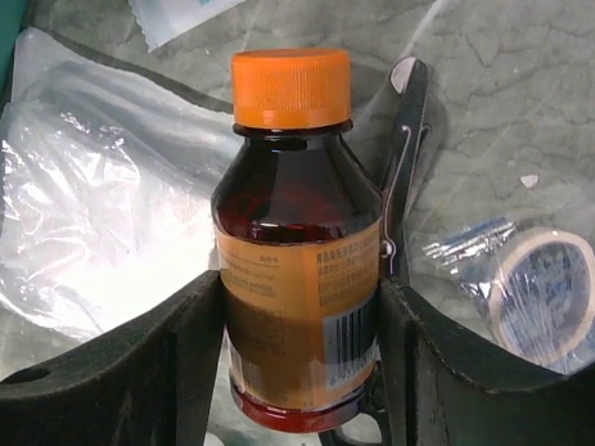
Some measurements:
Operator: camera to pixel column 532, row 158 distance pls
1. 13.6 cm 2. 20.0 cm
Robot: 1. 13.6 cm
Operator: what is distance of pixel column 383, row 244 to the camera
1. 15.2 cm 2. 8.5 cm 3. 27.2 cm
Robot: 1. 15.2 cm
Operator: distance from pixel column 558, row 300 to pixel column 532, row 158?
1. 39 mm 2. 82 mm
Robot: 1. 39 mm
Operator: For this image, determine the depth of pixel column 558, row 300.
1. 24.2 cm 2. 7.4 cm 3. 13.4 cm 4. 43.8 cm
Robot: 3. 13.4 cm
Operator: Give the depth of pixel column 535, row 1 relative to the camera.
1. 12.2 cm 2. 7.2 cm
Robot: 1. 12.2 cm
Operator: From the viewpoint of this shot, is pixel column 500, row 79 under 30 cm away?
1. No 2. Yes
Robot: 2. Yes
